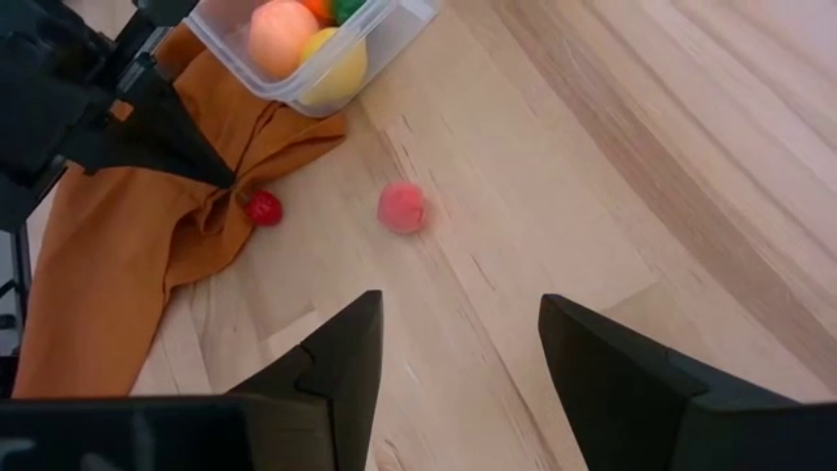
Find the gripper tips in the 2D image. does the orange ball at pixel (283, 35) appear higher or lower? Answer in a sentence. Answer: The orange ball at pixel (283, 35) is higher in the 2D image.
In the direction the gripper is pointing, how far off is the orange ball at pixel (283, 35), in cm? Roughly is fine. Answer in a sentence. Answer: For the fingertips to be even with the orange ball at pixel (283, 35), the arm must advance 23 centimeters.
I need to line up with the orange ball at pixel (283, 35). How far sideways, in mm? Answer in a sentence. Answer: Compared with the fingertips, the orange ball at pixel (283, 35) sits off to the side by 101 millimeters to the left.
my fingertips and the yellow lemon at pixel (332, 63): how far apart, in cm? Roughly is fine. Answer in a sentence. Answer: The Euclidean distance from the gripper fingertips to the yellow lemon at pixel (332, 63) is 20 centimeters.
